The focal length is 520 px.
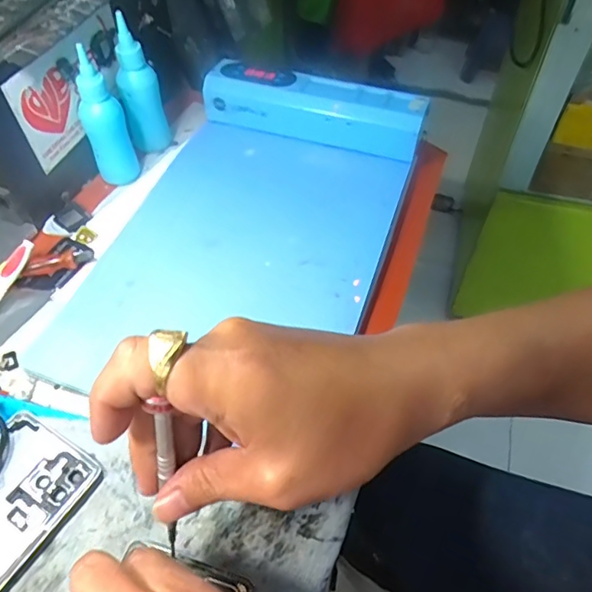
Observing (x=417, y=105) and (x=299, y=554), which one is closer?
(x=299, y=554)

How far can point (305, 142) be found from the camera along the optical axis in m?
0.500

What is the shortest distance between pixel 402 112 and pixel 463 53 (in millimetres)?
2298

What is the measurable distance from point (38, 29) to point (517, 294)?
1.107 meters

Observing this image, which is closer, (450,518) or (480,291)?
(450,518)

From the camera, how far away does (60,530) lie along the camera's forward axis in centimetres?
29.7

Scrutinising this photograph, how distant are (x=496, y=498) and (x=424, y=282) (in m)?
0.929

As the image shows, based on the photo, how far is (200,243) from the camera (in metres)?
0.426

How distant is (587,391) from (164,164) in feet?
1.270

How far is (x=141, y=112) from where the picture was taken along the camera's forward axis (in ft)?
1.525

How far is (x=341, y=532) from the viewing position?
295 millimetres

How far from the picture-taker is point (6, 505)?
0.299 metres

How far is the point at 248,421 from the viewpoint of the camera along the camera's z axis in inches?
7.64

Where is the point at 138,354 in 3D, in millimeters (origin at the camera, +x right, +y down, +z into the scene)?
(-58, 21, 191)

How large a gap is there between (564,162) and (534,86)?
146 millimetres

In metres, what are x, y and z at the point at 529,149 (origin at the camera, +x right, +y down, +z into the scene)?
(0.470, -0.295, 1.046)

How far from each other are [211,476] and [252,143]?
354 millimetres

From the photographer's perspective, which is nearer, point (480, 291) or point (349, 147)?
point (349, 147)

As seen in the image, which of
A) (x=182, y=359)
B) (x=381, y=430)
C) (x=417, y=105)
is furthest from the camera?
(x=417, y=105)

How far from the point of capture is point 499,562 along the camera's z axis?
49.1 cm

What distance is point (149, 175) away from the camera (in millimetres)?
477

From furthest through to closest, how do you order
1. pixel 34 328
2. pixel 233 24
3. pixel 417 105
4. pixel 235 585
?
pixel 233 24, pixel 417 105, pixel 34 328, pixel 235 585

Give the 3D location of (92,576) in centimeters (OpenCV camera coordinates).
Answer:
(-8.8, 12.1, 22.5)
